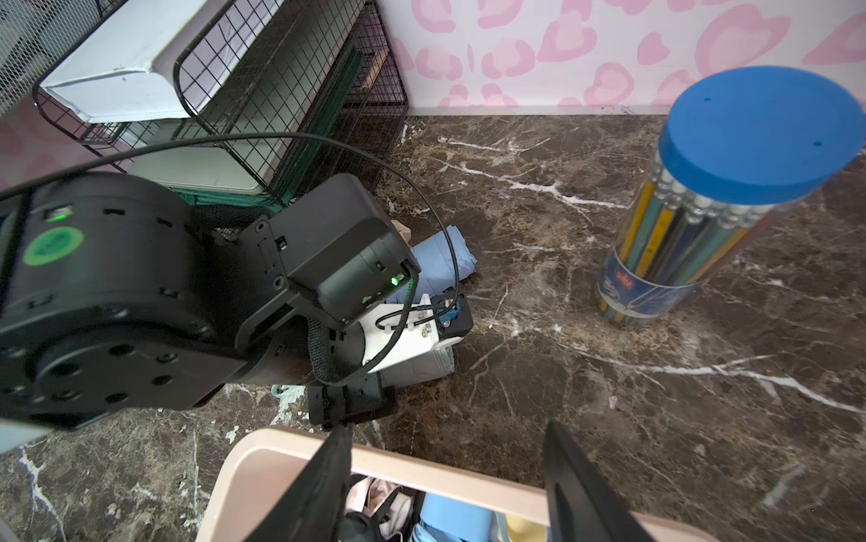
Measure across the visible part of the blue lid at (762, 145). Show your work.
Actual size ≈ 6.6 cm
Opposite edges: (762, 66), (762, 204)
Apparent size = 204 − 66 = 138 px
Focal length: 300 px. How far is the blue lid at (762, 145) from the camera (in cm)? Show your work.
Depth = focal length × actual size / apparent size = 300 × 6.6 / 138 = 14.3 cm
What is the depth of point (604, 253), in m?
0.34
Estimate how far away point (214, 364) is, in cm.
12.4
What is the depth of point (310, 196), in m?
0.16
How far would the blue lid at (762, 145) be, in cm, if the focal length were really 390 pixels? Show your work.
Depth = focal length × actual size / apparent size = 390 × 6.6 / 138 = 18.7 cm
